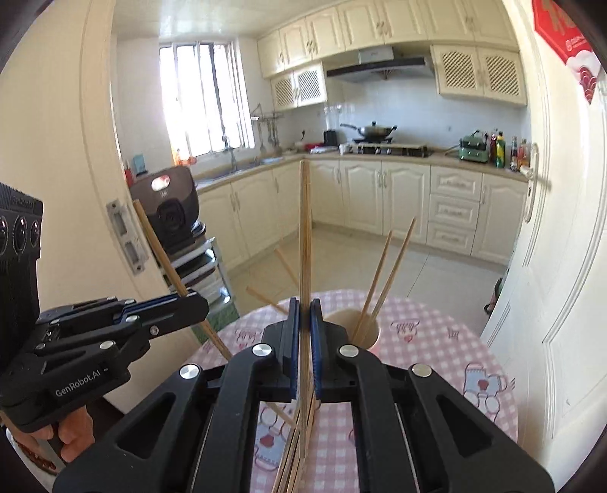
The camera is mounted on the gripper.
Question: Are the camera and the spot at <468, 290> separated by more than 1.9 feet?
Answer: yes

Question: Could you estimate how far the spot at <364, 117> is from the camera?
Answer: 6.8 feet from the camera.

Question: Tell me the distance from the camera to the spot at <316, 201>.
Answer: Depth: 7.6 feet.

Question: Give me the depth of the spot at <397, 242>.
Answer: Its depth is about 6.3 feet.

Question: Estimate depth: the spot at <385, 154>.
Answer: The camera is 5.6 feet from the spot at <385, 154>.

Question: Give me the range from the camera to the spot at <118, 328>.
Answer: About 0.3 feet from the camera.

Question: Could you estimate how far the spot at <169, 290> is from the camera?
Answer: Roughly 1.4 feet.

